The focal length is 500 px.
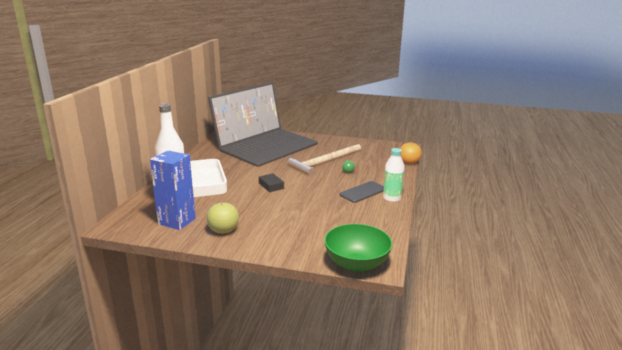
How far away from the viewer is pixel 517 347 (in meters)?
2.19

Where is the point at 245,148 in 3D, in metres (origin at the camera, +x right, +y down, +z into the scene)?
(-0.242, -0.098, 1.845)

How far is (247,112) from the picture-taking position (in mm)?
1918

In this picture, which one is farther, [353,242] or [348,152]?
[348,152]

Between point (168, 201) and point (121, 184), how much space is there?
9.11 inches

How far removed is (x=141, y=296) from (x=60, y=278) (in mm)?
1224

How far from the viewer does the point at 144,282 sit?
1.64m

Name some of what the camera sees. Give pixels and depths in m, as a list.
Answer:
- hammer (321, 160): 1.736 m
- laptop (253, 126): 1.945 m
- box (173, 189): 1.282 m
- bowl (357, 246): 1.247 m

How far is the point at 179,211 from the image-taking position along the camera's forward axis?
131.2 cm

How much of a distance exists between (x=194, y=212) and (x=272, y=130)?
0.72m

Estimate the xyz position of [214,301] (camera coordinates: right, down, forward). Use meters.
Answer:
(-0.436, 0.570, 2.256)

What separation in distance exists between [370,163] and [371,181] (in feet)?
0.55

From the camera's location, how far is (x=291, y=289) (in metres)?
2.54

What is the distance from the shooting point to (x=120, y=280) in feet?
4.92

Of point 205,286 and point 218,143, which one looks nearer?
point 218,143

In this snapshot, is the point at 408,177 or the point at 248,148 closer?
the point at 408,177

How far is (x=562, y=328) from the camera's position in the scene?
230.5 cm

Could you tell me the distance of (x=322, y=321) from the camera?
2.32 meters
